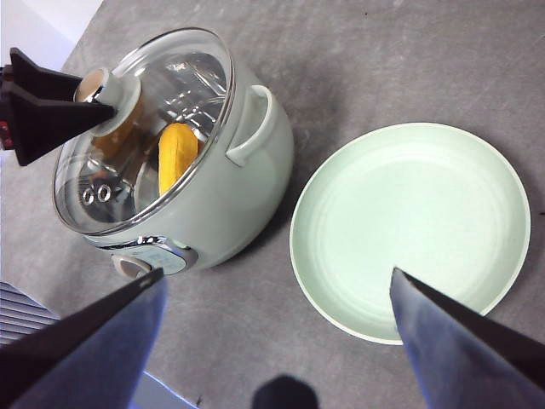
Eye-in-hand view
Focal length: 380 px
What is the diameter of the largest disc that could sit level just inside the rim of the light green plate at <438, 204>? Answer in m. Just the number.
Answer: 0.189
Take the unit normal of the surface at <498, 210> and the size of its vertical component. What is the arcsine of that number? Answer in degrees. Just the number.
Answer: 66
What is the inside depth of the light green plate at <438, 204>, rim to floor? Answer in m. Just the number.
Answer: 0.022
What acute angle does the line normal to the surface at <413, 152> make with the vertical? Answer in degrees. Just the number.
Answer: 33
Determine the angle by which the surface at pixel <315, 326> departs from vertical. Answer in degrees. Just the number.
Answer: 90
